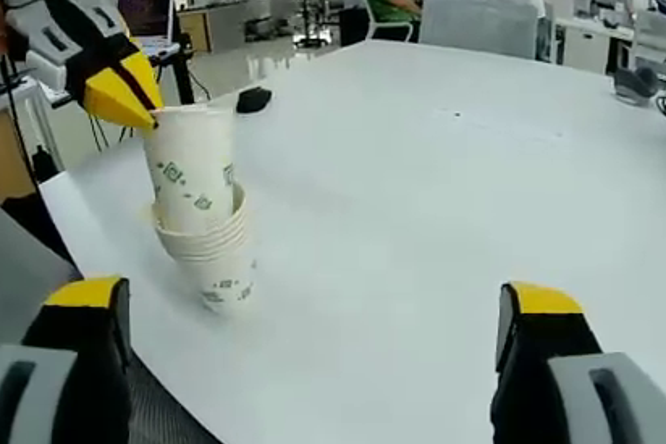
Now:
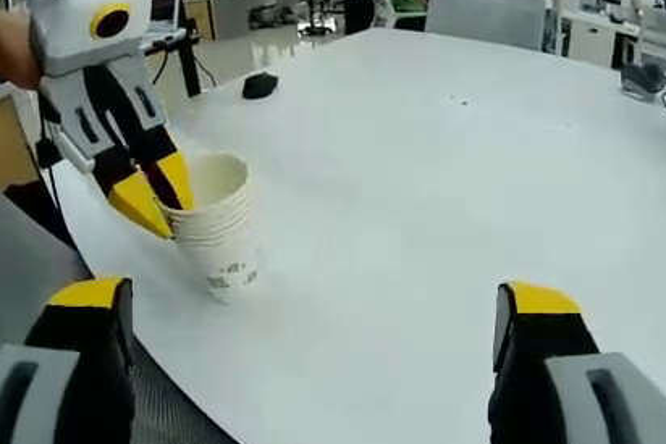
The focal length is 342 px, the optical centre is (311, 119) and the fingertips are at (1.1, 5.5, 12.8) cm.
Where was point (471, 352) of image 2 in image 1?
[468, 360]
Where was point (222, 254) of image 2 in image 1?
[216, 269]
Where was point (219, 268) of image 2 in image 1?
[212, 283]
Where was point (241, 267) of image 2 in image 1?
[235, 283]
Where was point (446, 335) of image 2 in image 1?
[443, 343]
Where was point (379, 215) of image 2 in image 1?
[373, 227]
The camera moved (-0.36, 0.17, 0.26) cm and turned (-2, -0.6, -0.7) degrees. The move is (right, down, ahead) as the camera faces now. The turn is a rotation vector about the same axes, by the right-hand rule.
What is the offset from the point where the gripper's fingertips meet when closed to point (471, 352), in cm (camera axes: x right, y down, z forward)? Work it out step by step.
Same point in image 1: (468, 360)
Lens distortion: too large to triangulate
Depth ≈ 18.6 cm
Right of the camera ≈ 11.7 cm
Down from the camera ≈ 17.1 cm
Offset = (right, down, depth) − fingertips = (11.7, 17.1, 18.6) − (1.1, 5.5, 12.8) = (10.6, 11.6, 5.8) cm
Would the fingertips close on that exact spot? no
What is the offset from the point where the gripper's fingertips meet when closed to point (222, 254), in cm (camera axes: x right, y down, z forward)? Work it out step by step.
Same point in image 1: (216, 269)
Lens distortion: too large to triangulate
Depth ≈ 22.0 cm
Right of the camera ≈ -6.2 cm
Down from the camera ≈ 9.5 cm
Offset = (right, down, depth) − fingertips = (-6.2, 9.5, 22.0) − (1.1, 5.5, 12.8) = (-7.3, 4.0, 9.2) cm
Would the fingertips close on that exact spot? no
